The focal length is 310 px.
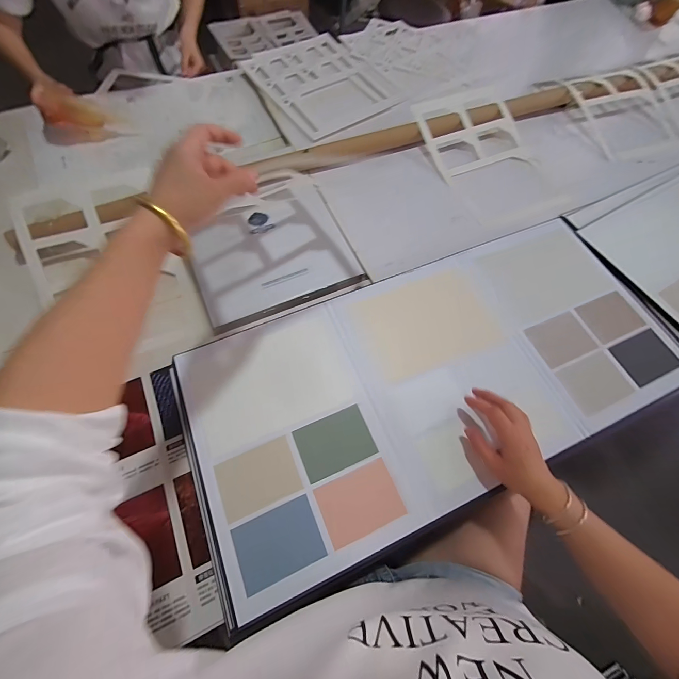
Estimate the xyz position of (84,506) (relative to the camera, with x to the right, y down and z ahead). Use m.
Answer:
(-0.163, 0.107, 0.198)

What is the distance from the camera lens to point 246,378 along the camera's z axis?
50.4cm

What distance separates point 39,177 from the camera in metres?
0.698

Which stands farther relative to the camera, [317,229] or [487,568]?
[317,229]

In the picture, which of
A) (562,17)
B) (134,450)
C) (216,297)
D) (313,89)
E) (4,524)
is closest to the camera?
(4,524)

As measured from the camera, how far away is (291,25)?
69.31 inches

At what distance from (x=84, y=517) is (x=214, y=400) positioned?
0.290 m

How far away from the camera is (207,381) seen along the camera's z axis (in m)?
0.494

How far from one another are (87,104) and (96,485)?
919mm

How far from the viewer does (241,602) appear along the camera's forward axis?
0.386m

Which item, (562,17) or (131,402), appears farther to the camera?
(562,17)

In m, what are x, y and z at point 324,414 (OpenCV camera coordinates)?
(-0.023, 0.117, 0.484)

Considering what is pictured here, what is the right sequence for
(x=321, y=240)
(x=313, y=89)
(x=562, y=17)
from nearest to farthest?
1. (x=321, y=240)
2. (x=313, y=89)
3. (x=562, y=17)

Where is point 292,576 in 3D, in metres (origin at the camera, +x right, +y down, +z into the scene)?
(-0.061, 0.308, 0.402)

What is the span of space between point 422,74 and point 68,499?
1162 mm

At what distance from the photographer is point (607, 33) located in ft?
3.905

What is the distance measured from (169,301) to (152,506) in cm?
35.6

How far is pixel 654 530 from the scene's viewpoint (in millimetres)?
1061

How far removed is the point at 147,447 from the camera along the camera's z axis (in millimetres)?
492

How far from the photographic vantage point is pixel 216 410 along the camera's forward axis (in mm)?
478

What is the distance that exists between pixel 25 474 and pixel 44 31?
48.14 inches

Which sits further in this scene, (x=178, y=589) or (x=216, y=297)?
(x=216, y=297)

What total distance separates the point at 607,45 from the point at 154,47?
164.0cm
